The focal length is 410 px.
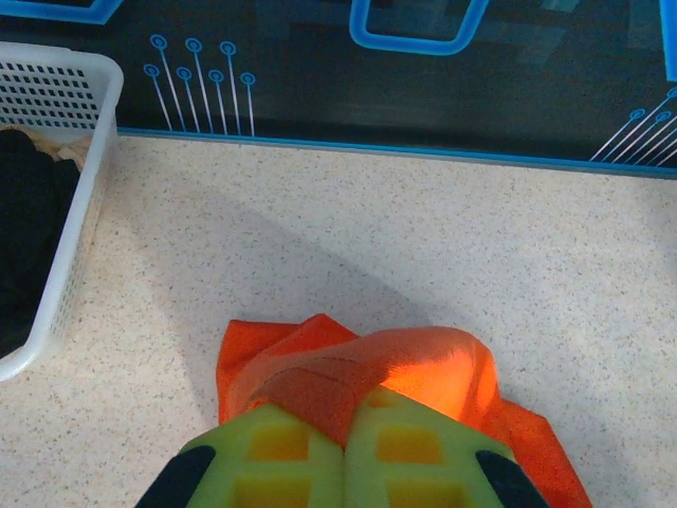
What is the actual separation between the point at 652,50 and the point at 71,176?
2.087ft

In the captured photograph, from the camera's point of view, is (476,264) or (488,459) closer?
(488,459)

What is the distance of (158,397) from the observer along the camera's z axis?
0.409 m

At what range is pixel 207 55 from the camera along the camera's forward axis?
0.454m

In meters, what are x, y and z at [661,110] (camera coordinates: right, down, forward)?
(0.417, -0.184, 0.526)

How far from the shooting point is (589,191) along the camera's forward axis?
58.0cm

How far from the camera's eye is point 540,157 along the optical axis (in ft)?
1.999

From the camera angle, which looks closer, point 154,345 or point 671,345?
point 154,345

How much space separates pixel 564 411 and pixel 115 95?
591 millimetres

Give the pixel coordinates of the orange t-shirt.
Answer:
[434, 370]

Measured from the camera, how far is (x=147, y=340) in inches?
16.93

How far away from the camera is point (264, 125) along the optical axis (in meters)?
0.554

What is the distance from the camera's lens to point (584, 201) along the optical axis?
57.1cm

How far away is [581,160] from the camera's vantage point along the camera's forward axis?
614mm

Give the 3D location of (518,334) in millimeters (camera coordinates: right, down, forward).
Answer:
(210, 95, 478)

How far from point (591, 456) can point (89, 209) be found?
23.21 inches

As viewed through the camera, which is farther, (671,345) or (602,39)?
(671,345)

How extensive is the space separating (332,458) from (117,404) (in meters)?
0.419
